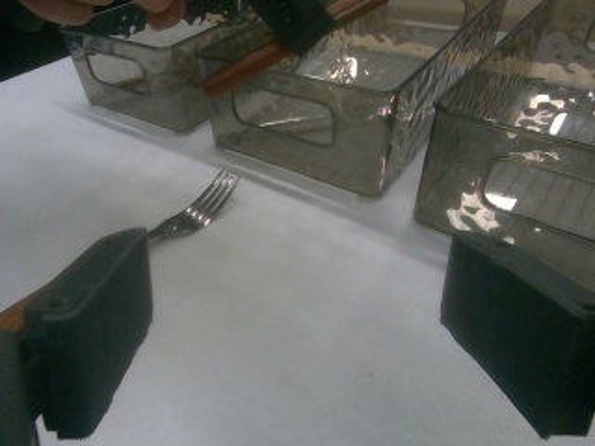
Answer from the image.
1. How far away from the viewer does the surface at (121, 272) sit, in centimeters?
7.6cm
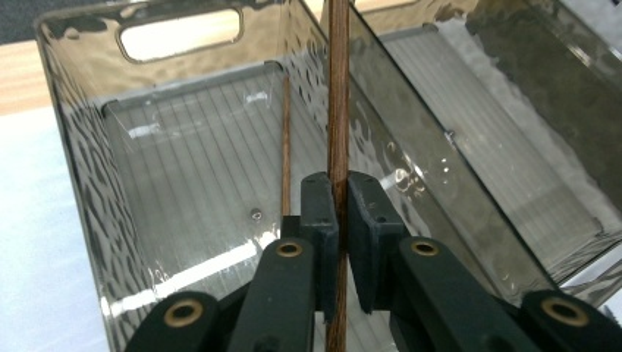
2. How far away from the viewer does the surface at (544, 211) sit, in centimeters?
26.1cm
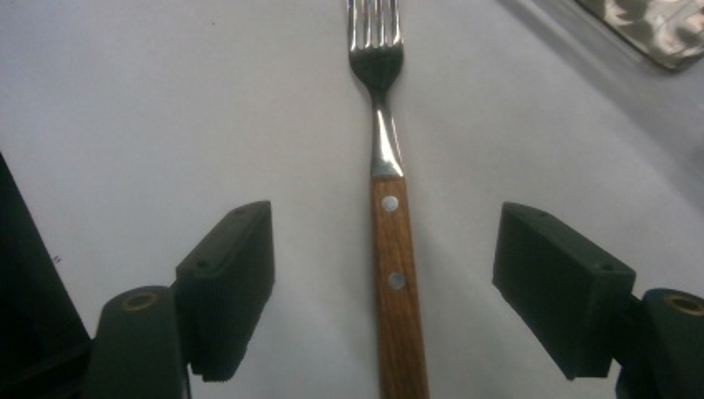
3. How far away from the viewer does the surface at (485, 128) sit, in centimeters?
14.9cm
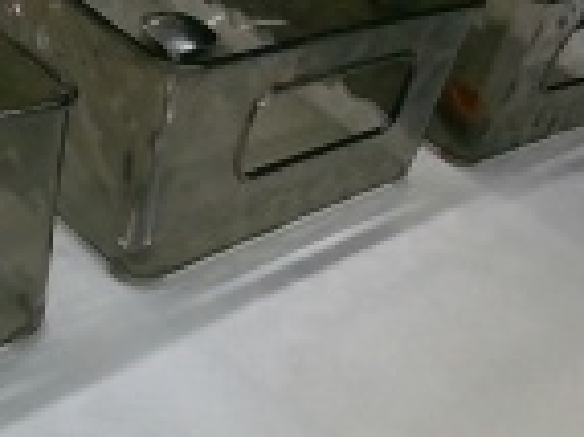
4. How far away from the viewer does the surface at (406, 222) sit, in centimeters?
35.0cm
